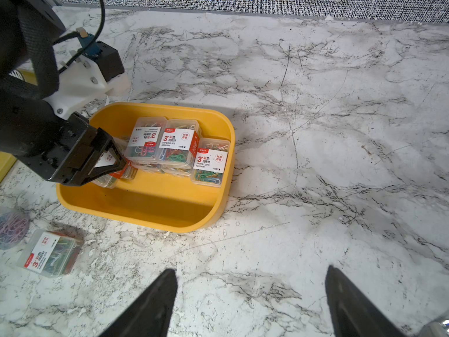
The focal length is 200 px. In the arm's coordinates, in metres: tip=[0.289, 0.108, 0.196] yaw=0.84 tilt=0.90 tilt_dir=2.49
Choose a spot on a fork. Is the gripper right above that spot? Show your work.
Fork: at (444, 335)
Going straight down, the gripper lands at: (266, 273)
Offset right in the image ≈ 0.195 m
Offset up in the image ≈ -0.056 m
Image right, in the arm's axes = (cos(yaw), sin(yaw)) = (cos(0.84), sin(0.84)) = (0.667, 0.745)
Image up, in the arm's axes = (-sin(yaw), cos(yaw)) = (-0.745, 0.667)
Move = offset right × image right + offset up × image up = 0.195 × (0.667, 0.745) + (-0.056) × (-0.745, 0.667) = (0.172, 0.108) m
Target = tip + move = (0.289, 0.108) + (0.172, 0.108) = (0.461, 0.216) m
Distance to move = √(0.172² + 0.108²) = 0.203 m
Lined up (within 0.02 m)? 0.203 ≥ 0.02, so no
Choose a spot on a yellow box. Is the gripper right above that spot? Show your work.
Yellow box: at (158, 201)
Going straight down, the gripper lands at: (266, 273)
Offset right in the image ≈ -0.171 m
Offset up in the image ≈ 0.095 m
Image right, in the arm's axes = (cos(yaw), sin(yaw)) = (cos(0.84), sin(0.84)) = (0.667, 0.745)
Image up, in the arm's axes = (-sin(yaw), cos(yaw)) = (-0.745, 0.667)
Move = offset right × image right + offset up × image up = -0.171 × (0.667, 0.745) + 0.095 × (-0.745, 0.667) = (-0.185, -0.064) m
Target = tip + move = (0.289, 0.108) + (-0.185, -0.064) = (0.104, 0.044) m
Distance to move = √((-0.185)² + (-0.064)²) = 0.196 m
Lined up (within 0.02 m)? 0.196 ≥ 0.02, so no
